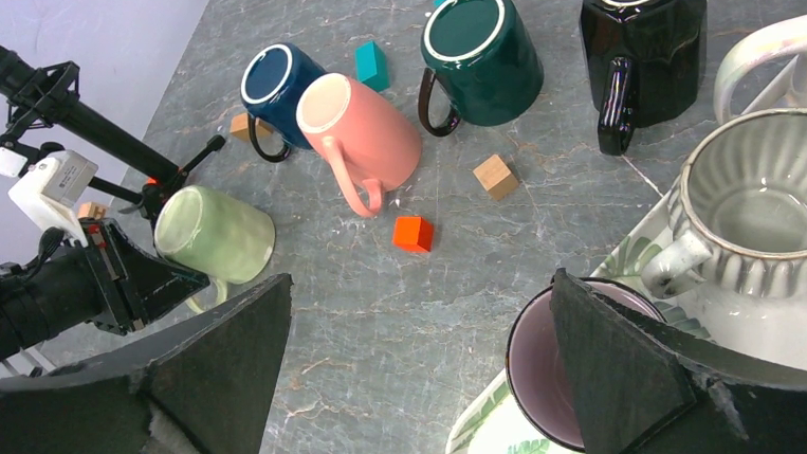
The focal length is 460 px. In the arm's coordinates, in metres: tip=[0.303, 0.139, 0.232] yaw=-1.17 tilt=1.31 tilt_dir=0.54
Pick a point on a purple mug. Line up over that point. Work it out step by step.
Purple mug: at (533, 367)
Where the gripper would land: (529, 341)
Gap right in the picture ≈ -0.001 m
Gap up in the picture ≈ -0.014 m
Picture right, in the arm's axes = (cos(yaw), sin(yaw)) = (cos(-1.17), sin(-1.17)) = (0.390, -0.921)
Picture up, in the arm's axes = (-sin(yaw), cos(yaw)) = (0.921, 0.390)
Move = gap right × picture right + gap up × picture up = -0.001 × (0.390, -0.921) + (-0.014) × (0.921, 0.390) = (-0.013, -0.005) m
Goal = tip + move = (0.303, 0.139) + (-0.013, -0.005) = (0.290, 0.134) m
Length of the move = √((-0.013)² + (-0.005)²) = 0.014 m
Lined up before the move (within 0.02 m)? 0.014 < 0.02, so yes
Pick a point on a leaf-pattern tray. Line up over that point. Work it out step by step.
Leaf-pattern tray: at (498, 447)
Where the gripper would land: (529, 341)
Gap right in the picture ≈ -0.049 m
Gap up in the picture ≈ -0.061 m
Picture right, in the arm's axes = (cos(yaw), sin(yaw)) = (cos(-1.17), sin(-1.17)) = (0.390, -0.921)
Picture up, in the arm's axes = (-sin(yaw), cos(yaw)) = (0.921, 0.390)
Move = gap right × picture right + gap up × picture up = -0.049 × (0.390, -0.921) + (-0.061) × (0.921, 0.390) = (-0.075, 0.021) m
Goal = tip + move = (0.303, 0.139) + (-0.075, 0.021) = (0.228, 0.160) m
Length of the move = √((-0.075)² + 0.021²) = 0.078 m
Lined up before the move (within 0.02 m)? 0.078 ≥ 0.02, so no
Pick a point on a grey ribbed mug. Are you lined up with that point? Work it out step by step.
Grey ribbed mug: at (772, 203)
Where the gripper would land: (529, 341)
Gap right in the picture ≈ 0.149 m
Gap up in the picture ≈ 0.087 m
Picture right, in the arm's axes = (cos(yaw), sin(yaw)) = (cos(-1.17), sin(-1.17)) = (0.390, -0.921)
Picture up, in the arm's axes = (-sin(yaw), cos(yaw)) = (0.921, 0.390)
Move = gap right × picture right + gap up × picture up = 0.149 × (0.390, -0.921) + 0.087 × (0.921, 0.390) = (0.138, -0.103) m
Goal = tip + move = (0.303, 0.139) + (0.138, -0.103) = (0.441, 0.036) m
Length of the move = √(0.138² + (-0.103)²) = 0.172 m
Lined up (within 0.02 m)? 0.172 ≥ 0.02, so no
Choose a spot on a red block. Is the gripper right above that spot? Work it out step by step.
Red block: at (413, 233)
Where the gripper would land: (529, 341)
Gap right in the picture ≈ -0.107 m
Gap up in the picture ≈ 0.107 m
Picture right, in the arm's axes = (cos(yaw), sin(yaw)) = (cos(-1.17), sin(-1.17)) = (0.390, -0.921)
Picture up, in the arm's axes = (-sin(yaw), cos(yaw)) = (0.921, 0.390)
Move = gap right × picture right + gap up × picture up = -0.107 × (0.390, -0.921) + 0.107 × (0.921, 0.390) = (0.057, 0.140) m
Goal = tip + move = (0.303, 0.139) + (0.057, 0.140) = (0.360, 0.279) m
Length of the move = √(0.057² + 0.140²) = 0.151 m
Lined up (within 0.02 m)? 0.151 ≥ 0.02, so no
